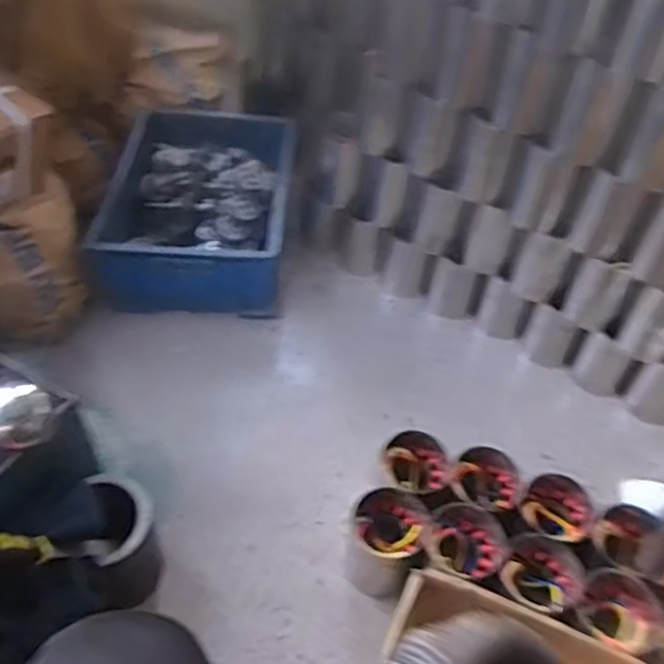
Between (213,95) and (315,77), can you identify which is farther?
(213,95)

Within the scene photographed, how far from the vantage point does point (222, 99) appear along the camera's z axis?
1.44 m

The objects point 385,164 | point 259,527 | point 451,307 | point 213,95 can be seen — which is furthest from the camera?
point 213,95

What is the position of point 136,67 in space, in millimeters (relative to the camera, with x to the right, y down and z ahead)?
(-342, -462, 1243)

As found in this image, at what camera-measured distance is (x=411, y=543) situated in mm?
875

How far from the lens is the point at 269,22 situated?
129.0cm

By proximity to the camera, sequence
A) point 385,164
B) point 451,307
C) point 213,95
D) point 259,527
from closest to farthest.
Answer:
point 259,527
point 385,164
point 451,307
point 213,95

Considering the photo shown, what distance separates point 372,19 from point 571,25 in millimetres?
488

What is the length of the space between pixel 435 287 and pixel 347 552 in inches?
18.89

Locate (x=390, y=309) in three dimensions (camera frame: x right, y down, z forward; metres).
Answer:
(0.103, -0.040, 1.254)

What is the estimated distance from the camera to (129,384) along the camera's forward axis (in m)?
1.12

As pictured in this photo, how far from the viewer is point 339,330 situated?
3.987 feet

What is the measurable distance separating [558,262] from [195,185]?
24.16 inches

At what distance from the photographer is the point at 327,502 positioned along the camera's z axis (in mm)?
1009

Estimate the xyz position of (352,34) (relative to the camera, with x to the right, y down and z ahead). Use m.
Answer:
(0.035, -0.514, 1.229)

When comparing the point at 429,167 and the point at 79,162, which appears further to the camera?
the point at 79,162

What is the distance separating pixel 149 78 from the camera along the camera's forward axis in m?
1.28

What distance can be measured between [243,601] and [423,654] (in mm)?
532

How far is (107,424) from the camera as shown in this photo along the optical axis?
1.05 m

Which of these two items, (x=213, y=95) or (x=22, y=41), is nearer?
(x=22, y=41)

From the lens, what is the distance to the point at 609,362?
1113mm

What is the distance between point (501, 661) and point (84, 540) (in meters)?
0.53

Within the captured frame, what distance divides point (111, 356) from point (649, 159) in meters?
0.82
